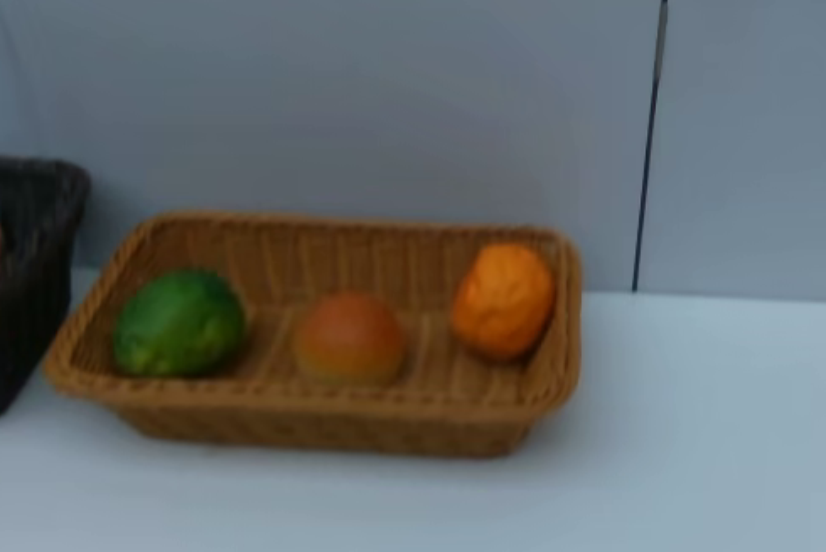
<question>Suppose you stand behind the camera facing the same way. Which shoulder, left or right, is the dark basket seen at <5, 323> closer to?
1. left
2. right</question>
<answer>1.</answer>
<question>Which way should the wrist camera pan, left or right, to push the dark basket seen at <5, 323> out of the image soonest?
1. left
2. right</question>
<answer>2.</answer>
